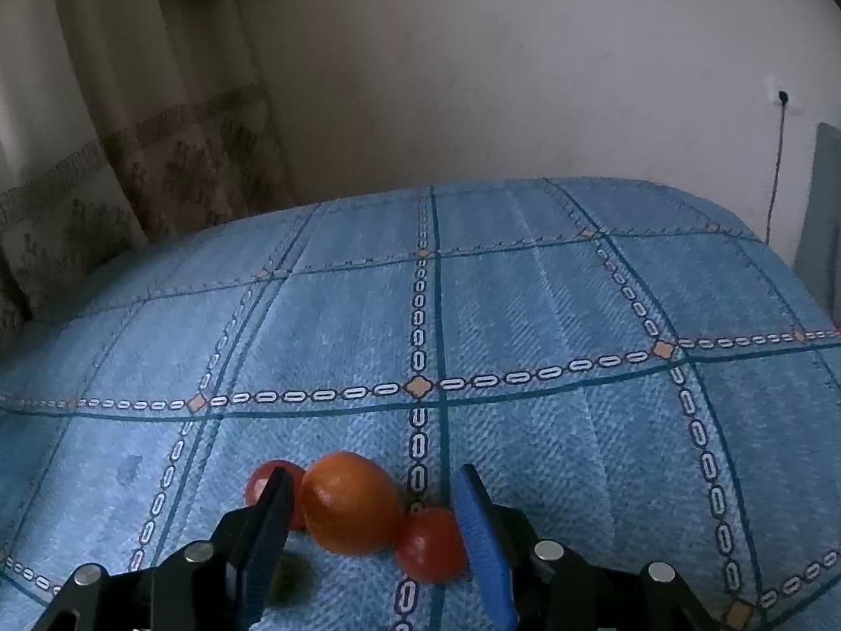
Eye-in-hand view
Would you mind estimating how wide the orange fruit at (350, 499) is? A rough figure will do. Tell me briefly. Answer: It measures about 3 cm.
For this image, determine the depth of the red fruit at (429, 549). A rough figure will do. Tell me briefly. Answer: Close to 12 cm.
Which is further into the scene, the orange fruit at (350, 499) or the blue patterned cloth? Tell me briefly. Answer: The blue patterned cloth.
